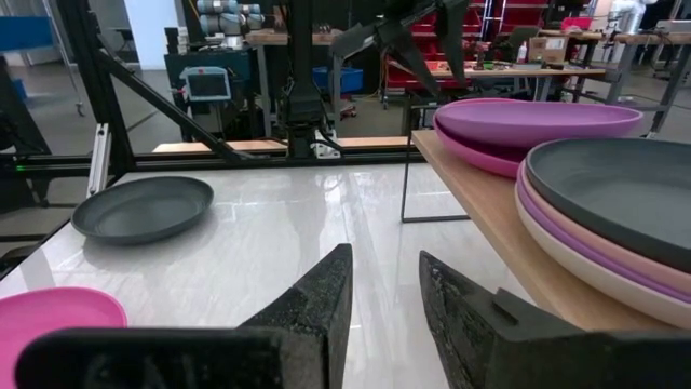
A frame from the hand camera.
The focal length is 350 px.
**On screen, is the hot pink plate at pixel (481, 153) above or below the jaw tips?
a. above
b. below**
a.

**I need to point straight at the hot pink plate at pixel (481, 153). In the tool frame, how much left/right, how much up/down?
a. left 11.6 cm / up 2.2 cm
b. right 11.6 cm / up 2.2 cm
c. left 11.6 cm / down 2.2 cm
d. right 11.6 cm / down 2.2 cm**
d.

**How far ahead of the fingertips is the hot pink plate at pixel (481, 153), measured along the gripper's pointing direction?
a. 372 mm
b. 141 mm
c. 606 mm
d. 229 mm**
d.

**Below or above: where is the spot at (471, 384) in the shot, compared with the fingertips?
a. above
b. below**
b.

